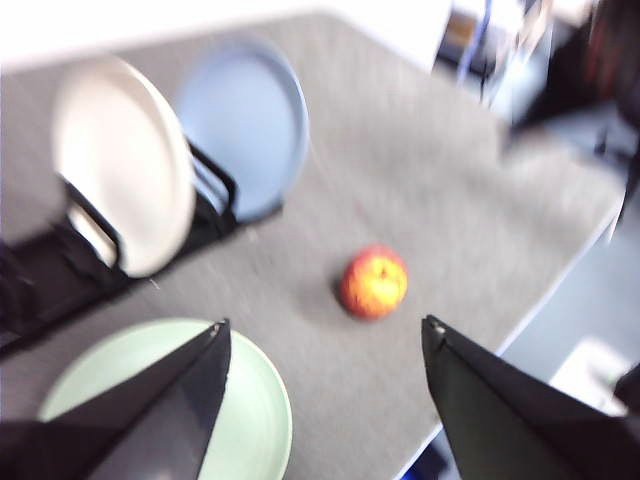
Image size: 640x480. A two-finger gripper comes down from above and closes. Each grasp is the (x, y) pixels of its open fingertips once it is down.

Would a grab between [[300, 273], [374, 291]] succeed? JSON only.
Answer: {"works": false, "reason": "finger_hits_object"}

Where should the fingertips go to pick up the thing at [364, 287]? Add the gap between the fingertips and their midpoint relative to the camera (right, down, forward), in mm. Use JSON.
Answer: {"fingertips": [[335, 271], [409, 303]], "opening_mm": 90, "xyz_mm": [50, 52, 506]}

